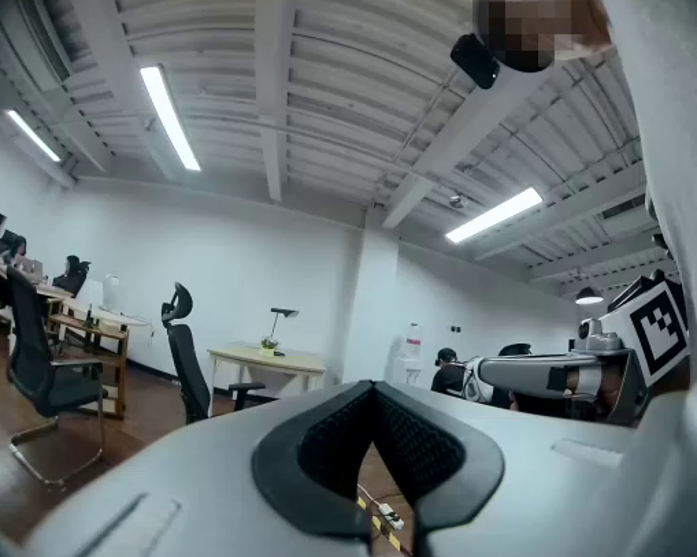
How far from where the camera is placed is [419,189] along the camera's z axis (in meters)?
1.956

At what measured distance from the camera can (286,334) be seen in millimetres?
2537

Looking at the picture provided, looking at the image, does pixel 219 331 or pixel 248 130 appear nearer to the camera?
pixel 248 130

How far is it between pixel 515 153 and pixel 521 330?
3.658 meters

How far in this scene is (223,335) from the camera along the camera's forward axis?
2352 millimetres

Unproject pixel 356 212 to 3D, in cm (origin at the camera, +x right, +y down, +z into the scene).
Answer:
(11.3, -97.5, 298.8)

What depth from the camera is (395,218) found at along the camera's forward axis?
2.591m

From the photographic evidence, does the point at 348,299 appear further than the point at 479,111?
Yes

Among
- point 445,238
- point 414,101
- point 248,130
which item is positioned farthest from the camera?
point 445,238

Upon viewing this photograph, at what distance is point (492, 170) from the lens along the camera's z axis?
1801mm

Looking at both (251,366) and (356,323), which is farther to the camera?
(356,323)

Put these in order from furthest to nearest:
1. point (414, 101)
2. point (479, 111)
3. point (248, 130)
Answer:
point (248, 130) > point (414, 101) > point (479, 111)

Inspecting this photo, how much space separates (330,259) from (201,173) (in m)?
2.296

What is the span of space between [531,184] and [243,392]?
11.079 feet

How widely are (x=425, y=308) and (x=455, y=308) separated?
1.996 feet

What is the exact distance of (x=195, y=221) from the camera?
2.494 metres

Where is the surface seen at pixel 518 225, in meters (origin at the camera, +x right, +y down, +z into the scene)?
(2.511, -0.821, 2.460)

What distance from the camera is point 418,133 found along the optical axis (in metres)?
1.676

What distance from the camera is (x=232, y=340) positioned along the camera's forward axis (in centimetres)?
236.7

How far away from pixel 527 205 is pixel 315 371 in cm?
232.0

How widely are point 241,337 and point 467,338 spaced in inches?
135.11

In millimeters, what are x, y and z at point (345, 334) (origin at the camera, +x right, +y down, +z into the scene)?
(-42, 734, 2652)

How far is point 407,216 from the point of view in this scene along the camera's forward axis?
3.097 meters
